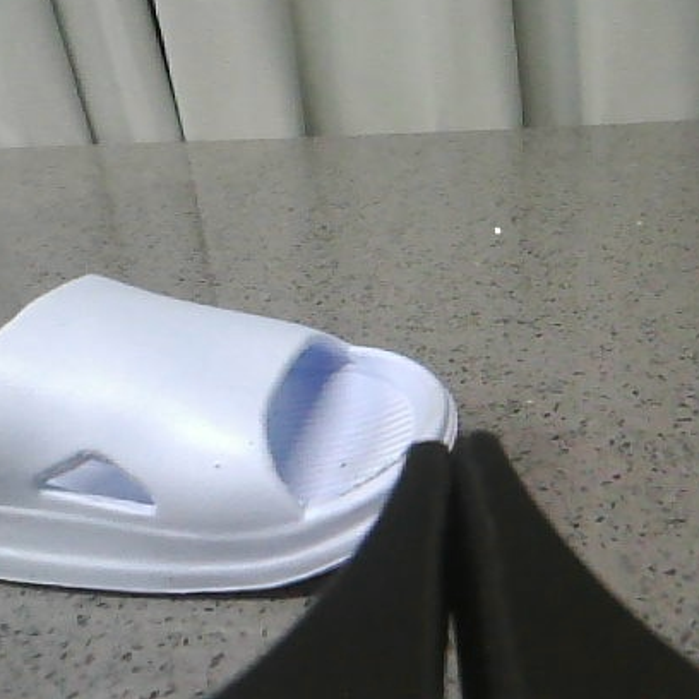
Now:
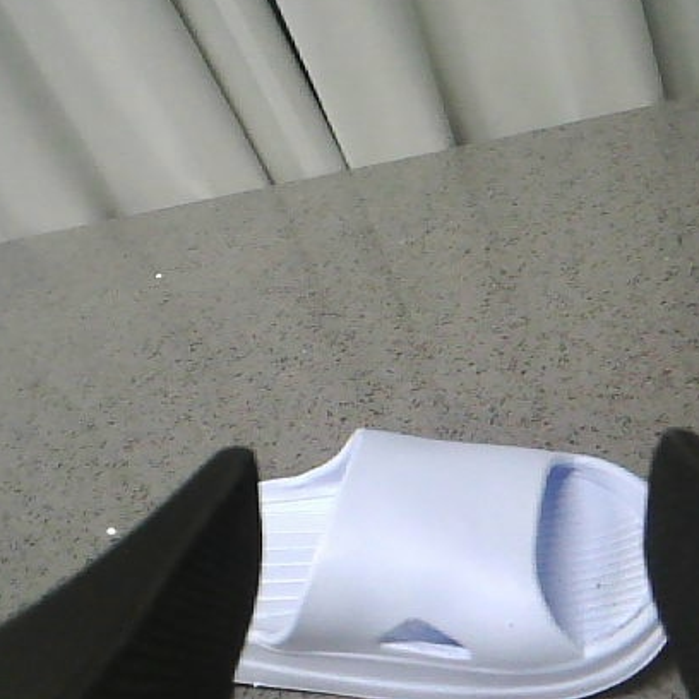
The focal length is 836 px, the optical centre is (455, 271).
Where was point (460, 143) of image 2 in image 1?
[310, 134]
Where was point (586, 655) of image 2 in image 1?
[306, 517]
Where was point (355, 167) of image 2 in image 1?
[191, 139]
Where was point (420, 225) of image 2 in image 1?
[246, 186]
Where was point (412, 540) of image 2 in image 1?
[115, 365]
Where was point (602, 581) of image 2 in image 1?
[349, 461]
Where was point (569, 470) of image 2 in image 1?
[342, 362]
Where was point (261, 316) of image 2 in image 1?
[33, 238]
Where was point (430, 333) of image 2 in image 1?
[225, 265]
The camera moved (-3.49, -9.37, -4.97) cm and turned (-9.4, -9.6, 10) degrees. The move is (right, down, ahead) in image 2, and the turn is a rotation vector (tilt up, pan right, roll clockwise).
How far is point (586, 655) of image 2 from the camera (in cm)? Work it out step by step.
Same point in image 1: (306, 517)
Lens distortion: small
With the camera's turn undone = (306, 517) rotated by (9.4, 9.6, -10) degrees = (481, 381)
Parallax in y = 381 − 655 = -274 px
Pixels from centre = 381 − 271 = 110 px
Depth = (focal length × move down − pixels from centre × move ahead) / parallax = (836 × (-9.37) − 110 × (-4.97)) / (-274) = (-7833.32 − (-546.7)) / (-274) = -7286.62 / (-274) = 26.6 cm
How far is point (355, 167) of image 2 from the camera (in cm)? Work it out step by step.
Same point in image 1: (191, 139)
Lens distortion: small
With the camera's turn undone = (191, 139) rotated by (9.4, 9.6, -10) degrees = (301, 39)
Parallax in y = 39 − 167 = -128 px
Pixels from centre = 39 − 271 = -232 px
Depth = (focal length × move down − pixels from centre × move ahead) / parallax = (836 × (-9.37) − (-232) × (-4.97)) / (-128) = (-7833.32 − 1153.04) / (-128) = -8986.36 / (-128) = 70.2 cm
